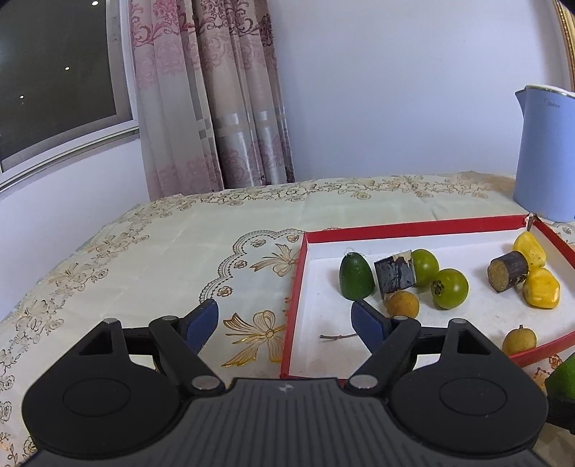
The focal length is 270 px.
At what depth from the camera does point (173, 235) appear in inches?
17.42

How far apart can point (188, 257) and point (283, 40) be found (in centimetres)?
118.4

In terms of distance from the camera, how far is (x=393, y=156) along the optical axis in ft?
3.544

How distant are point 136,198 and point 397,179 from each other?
2.794 ft

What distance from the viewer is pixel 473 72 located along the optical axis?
0.736 meters

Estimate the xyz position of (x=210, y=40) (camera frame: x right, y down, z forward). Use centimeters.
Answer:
(-25.0, -66.0, 68.8)

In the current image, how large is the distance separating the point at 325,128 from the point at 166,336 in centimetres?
123.9

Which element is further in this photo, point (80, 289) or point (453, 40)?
point (453, 40)

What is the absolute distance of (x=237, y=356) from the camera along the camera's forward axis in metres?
0.204

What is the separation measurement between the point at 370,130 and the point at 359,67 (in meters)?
0.294

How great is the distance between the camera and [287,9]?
3.052 ft

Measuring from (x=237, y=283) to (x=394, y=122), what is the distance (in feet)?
3.404

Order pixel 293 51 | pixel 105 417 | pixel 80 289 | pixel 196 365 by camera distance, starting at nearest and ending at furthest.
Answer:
1. pixel 105 417
2. pixel 196 365
3. pixel 80 289
4. pixel 293 51

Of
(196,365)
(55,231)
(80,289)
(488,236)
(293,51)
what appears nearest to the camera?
(196,365)

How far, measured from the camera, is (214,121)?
0.836 metres

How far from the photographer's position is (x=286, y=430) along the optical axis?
0.046m

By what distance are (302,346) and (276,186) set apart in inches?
17.63

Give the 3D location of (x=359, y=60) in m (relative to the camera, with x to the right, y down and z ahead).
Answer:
(0.318, -0.770, 0.940)

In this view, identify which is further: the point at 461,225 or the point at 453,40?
the point at 453,40

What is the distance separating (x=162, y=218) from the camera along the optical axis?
0.520m

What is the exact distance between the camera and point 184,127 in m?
0.767

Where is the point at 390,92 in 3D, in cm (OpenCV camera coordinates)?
(44.5, -62.0, 95.4)

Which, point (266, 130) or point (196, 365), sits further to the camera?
point (266, 130)
